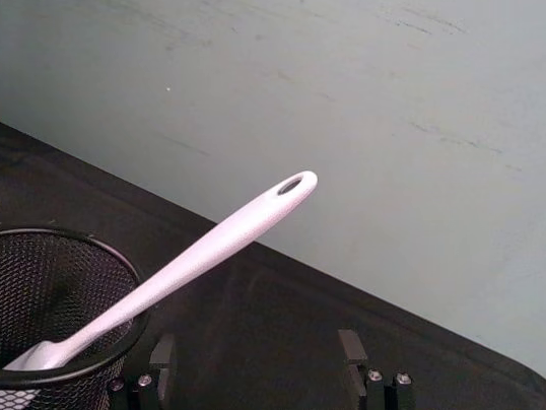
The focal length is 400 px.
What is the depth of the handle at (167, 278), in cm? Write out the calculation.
True size: about 12.9 cm
Opposite edges: (63, 350), (315, 177)
Size in the image = sqrt((315 - 63)^2 + (350 - 177)^2) = 306 px
Depth = focal length * true size / size in the image = 400 * 12.9 / 306 = 16.9 cm
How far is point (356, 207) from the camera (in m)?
0.718
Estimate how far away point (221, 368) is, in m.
0.301
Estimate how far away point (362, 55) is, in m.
0.626
